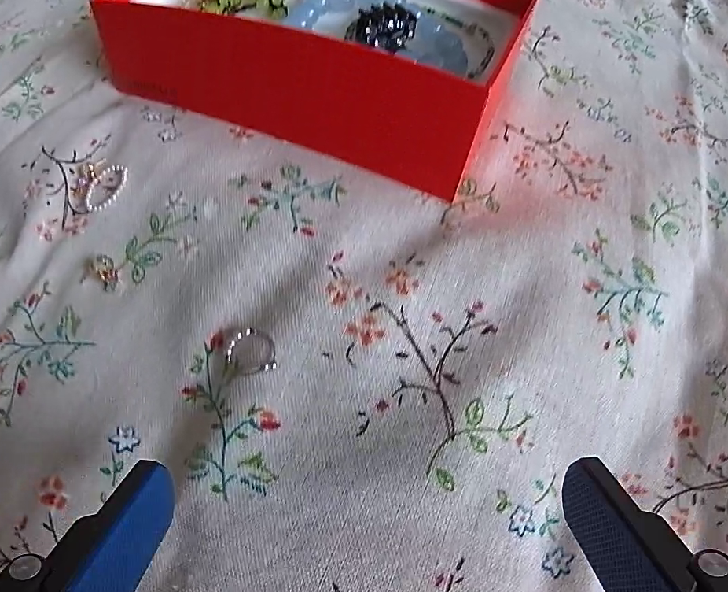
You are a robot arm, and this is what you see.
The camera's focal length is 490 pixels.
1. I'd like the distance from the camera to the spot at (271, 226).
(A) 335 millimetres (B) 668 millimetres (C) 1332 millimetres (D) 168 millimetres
D
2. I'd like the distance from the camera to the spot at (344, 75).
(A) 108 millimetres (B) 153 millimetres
B
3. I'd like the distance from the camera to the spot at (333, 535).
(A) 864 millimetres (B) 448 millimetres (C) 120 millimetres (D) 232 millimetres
C
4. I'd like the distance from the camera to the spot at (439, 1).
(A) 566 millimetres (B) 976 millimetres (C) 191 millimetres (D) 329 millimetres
C
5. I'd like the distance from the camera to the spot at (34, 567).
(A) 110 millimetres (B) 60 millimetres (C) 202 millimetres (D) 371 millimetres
B
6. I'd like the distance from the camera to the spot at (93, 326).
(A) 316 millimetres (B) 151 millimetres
B
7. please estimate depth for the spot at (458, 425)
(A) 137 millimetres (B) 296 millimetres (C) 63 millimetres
A
